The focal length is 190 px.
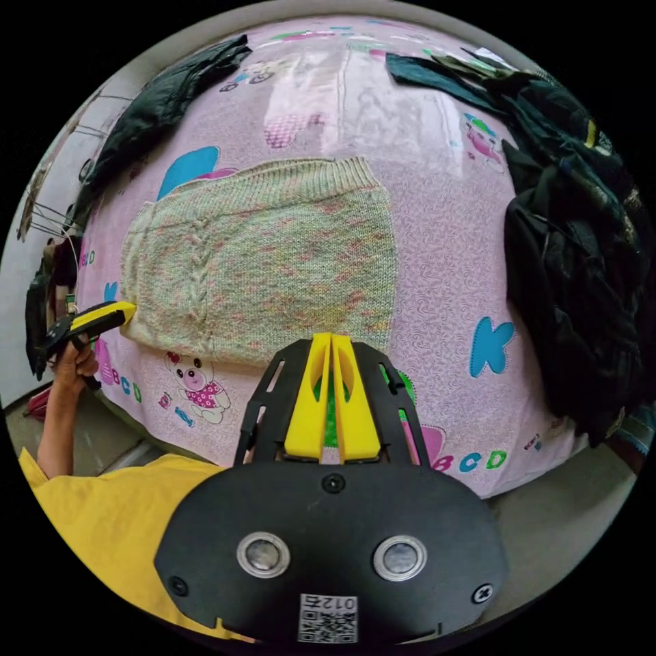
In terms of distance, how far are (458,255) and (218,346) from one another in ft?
0.971

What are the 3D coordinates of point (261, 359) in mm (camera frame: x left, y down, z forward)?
(65, 24, 190)

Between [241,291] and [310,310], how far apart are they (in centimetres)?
7.4

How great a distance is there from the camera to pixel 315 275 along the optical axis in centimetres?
16.8

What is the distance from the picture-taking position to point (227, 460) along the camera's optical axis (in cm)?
26.8

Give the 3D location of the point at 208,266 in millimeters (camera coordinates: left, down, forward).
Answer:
(129, -76, 182)

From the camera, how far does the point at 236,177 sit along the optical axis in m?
0.171

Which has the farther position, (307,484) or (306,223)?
(306,223)

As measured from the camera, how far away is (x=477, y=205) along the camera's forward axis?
0.167 meters

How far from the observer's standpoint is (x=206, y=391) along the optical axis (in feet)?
0.803

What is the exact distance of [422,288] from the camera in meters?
0.194

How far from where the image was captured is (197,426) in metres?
0.263

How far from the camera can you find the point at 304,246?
0.165m

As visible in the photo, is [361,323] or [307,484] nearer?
[307,484]

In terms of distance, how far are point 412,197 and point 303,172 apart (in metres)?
0.127

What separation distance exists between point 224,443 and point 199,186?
0.381 m

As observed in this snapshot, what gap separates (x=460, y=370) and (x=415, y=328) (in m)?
0.085

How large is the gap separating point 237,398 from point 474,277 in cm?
34.2

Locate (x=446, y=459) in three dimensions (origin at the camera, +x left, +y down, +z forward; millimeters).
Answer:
(-186, 190, 224)

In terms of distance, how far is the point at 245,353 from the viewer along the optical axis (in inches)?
7.58

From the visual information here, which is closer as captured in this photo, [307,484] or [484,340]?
[307,484]
